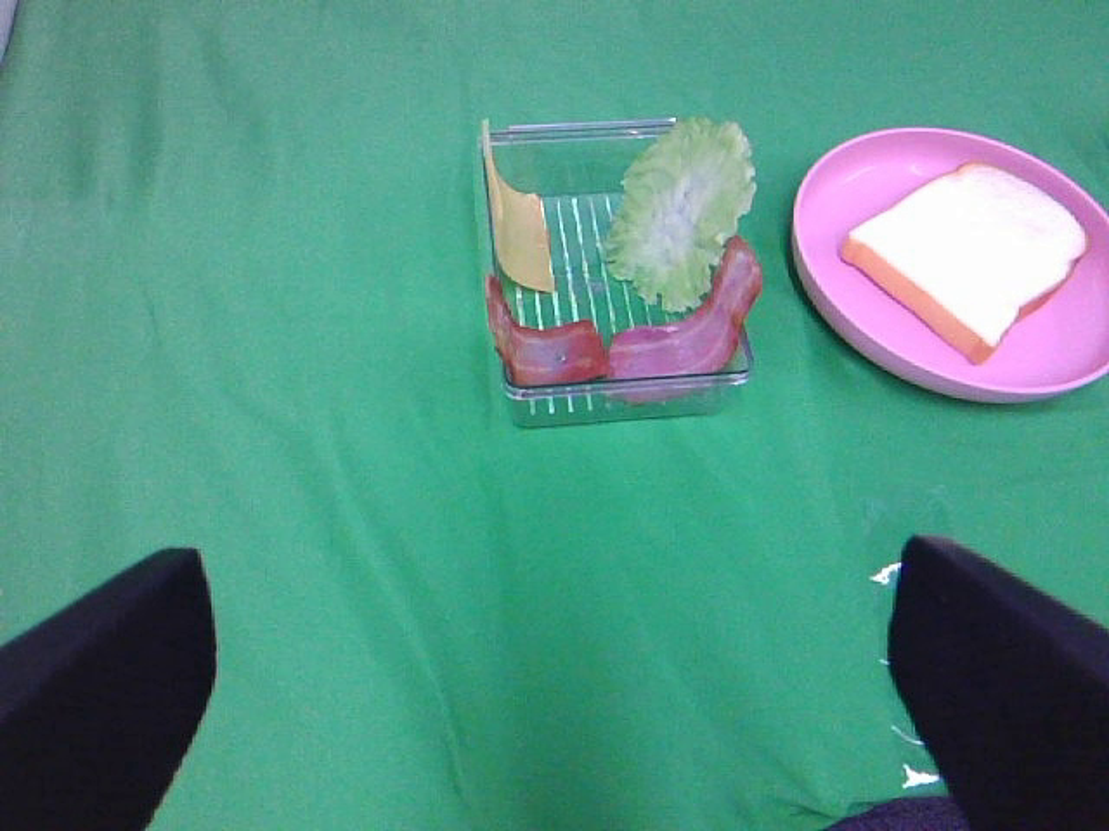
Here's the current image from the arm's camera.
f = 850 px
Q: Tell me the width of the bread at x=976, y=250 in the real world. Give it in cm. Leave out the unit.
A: 10.3
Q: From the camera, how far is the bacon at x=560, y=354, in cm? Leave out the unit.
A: 49.9
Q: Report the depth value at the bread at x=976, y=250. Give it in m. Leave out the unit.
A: 0.527
